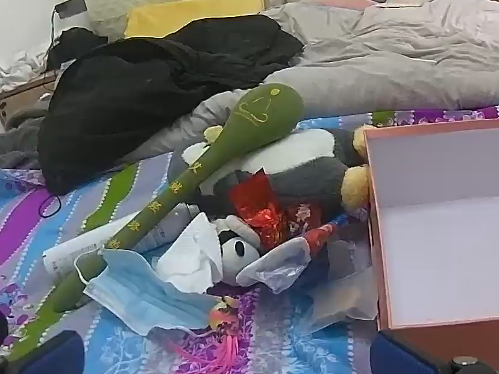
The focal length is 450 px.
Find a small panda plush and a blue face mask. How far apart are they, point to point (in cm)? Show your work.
Small panda plush: at (238, 239), depth ≈ 51.9 cm
Blue face mask: at (128, 286), depth ≈ 54.3 cm
Gap in the image plane ≈ 14.7 cm
Depth gap = 54.3 − 51.9 = 2.4 cm
Distance = √(gap in the image plane² + depth gap²) = √(14.7² + 2.4²) = 14.9 cm
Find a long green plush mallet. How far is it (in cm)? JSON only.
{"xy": [269, 112], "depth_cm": 58.7}
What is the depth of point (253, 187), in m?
0.535
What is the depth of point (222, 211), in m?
0.635
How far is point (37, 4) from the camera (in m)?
2.010
